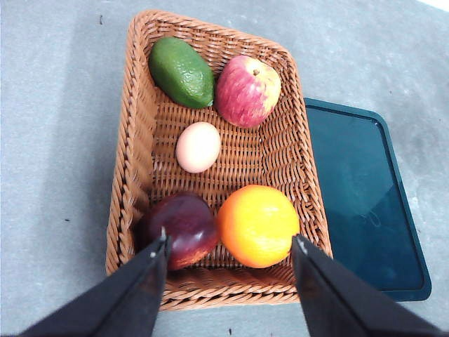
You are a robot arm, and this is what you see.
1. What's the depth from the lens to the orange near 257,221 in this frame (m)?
0.278 m.
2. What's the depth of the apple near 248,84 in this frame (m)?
0.327 m.
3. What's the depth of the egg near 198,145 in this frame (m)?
0.313 m.
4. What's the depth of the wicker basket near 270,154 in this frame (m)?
0.373 m.
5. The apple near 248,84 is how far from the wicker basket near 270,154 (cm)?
Roughly 8.8 cm in a straight line.
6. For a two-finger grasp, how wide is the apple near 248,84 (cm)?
About 6.7 cm across.
